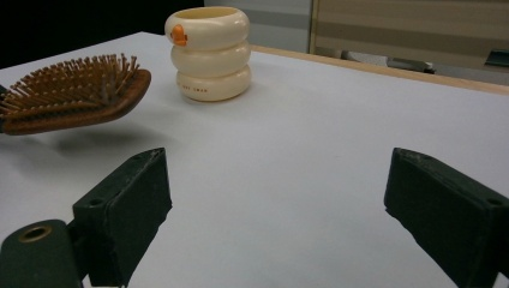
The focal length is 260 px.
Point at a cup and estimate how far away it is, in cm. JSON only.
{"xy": [205, 30], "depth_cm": 28.3}
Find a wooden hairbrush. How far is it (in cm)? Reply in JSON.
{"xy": [82, 93], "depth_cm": 21.2}
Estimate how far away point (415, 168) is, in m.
0.083
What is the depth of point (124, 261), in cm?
6.7
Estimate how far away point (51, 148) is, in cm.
26.9
